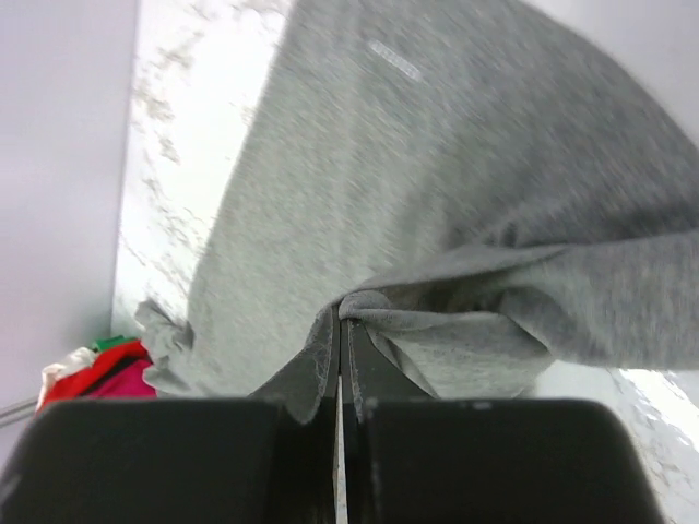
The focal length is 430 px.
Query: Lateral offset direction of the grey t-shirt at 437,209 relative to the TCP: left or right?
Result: Right
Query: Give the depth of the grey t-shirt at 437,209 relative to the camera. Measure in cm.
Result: Around 24.0 centimetres
